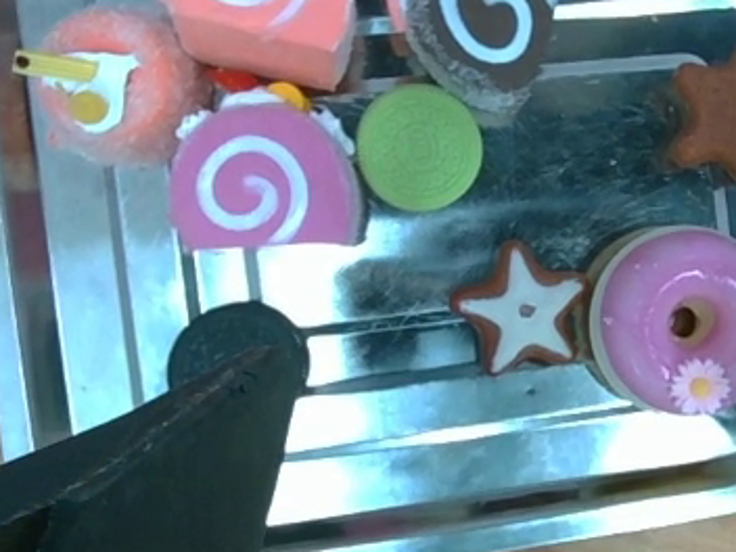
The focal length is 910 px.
(1) the depth at the spot at <580, 448>, in cm?
Solution: 33.2 cm
(2) depth from camera for the spot at <182, 180>
(Unit: cm)
Solution: 30.1 cm
(3) Estimate how far from the lens the spot at <249, 419> is. (Unit: cm)
Solution: 13.6 cm
